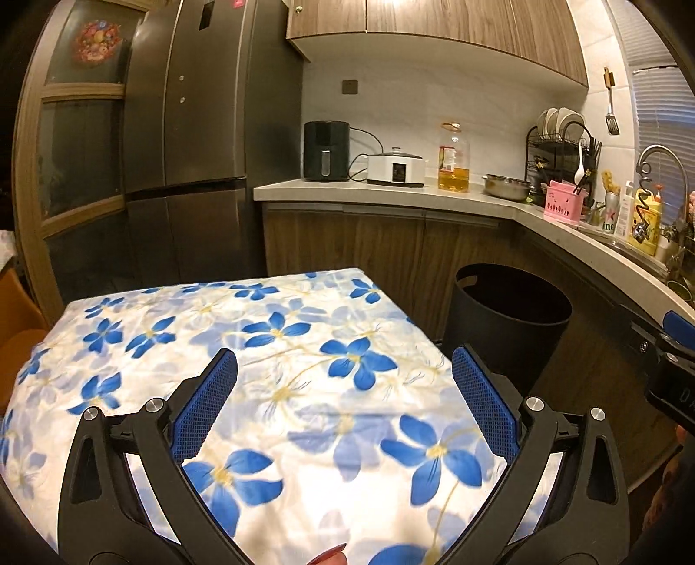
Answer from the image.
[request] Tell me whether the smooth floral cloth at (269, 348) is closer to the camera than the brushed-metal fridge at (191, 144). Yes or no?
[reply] yes
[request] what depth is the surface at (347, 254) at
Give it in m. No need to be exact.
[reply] 0.98
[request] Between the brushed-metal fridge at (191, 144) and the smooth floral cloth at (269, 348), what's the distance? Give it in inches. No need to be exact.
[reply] 33
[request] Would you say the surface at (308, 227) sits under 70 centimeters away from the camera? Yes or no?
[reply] no
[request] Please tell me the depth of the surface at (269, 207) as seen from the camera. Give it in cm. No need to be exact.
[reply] 96
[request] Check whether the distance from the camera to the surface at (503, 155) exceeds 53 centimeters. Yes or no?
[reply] yes
